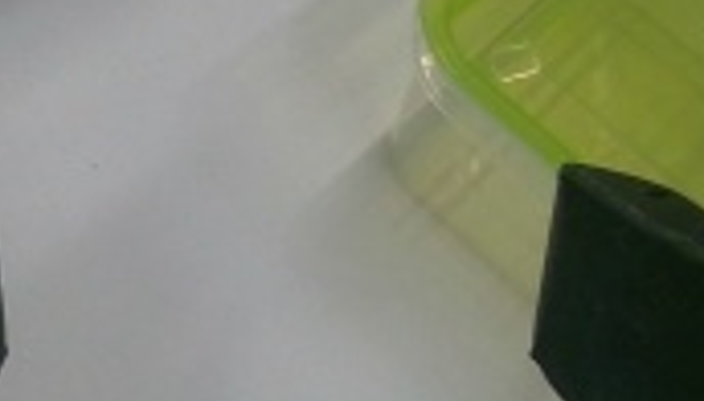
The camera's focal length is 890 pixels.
**Guess how far the surface at (525, 227) is from the lens. No need to be exact.**
24 centimetres

**Guess how far the surface at (493, 202) is from the lens. No need to be exact.**
24 centimetres

**Guess how far the surface at (63, 165) is from the lens. No need to be exact.**
20 centimetres

**Guess how far the surface at (525, 223) is from the lens. No need to be exact.**
24 centimetres

**Guess how far the surface at (362, 182) is from the lens. No need to be exact.**
23 centimetres

**Guess how far the surface at (186, 337) is from the lens. No need to be exact.**
19 centimetres

**Between the surface at (525, 227) and the surface at (493, 202), how far is it? No need to be exact.**
1 centimetre

